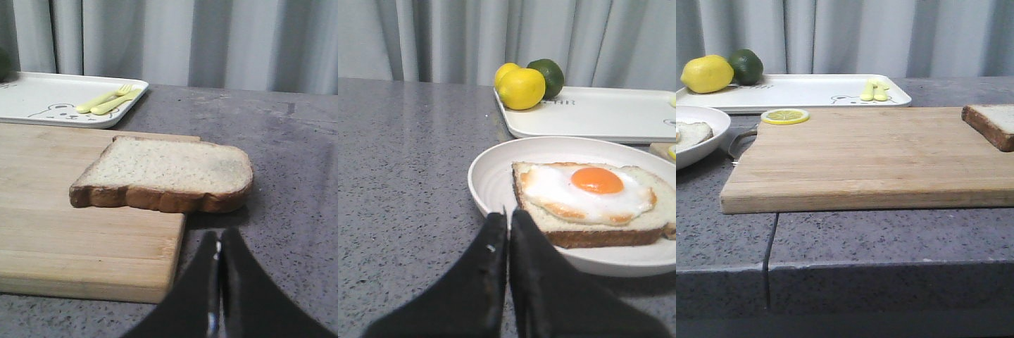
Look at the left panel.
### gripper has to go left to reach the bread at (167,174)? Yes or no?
Yes.

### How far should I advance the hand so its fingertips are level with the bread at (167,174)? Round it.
Roughly 16 centimeters.

